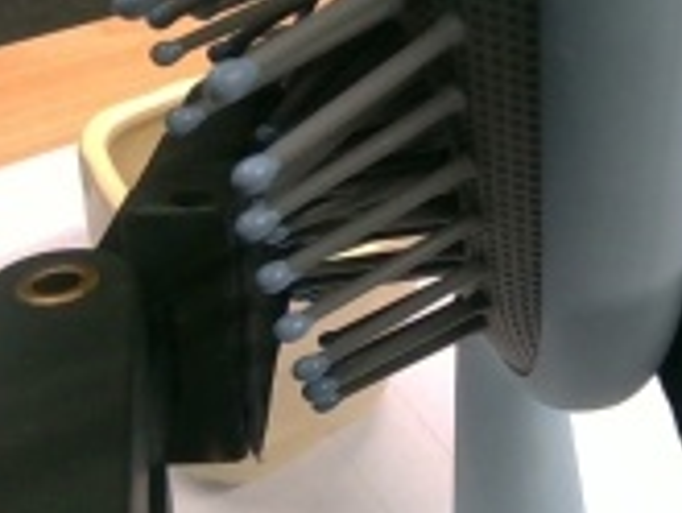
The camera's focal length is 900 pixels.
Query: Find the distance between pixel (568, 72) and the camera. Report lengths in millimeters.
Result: 69 millimeters
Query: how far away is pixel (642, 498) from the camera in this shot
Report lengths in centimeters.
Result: 31.7 centimeters
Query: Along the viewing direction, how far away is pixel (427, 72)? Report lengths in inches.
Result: 3.1 inches
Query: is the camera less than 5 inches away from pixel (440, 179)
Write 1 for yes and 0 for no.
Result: 1
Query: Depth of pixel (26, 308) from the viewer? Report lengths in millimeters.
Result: 77 millimeters
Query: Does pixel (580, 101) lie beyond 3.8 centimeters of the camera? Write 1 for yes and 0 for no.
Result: 1
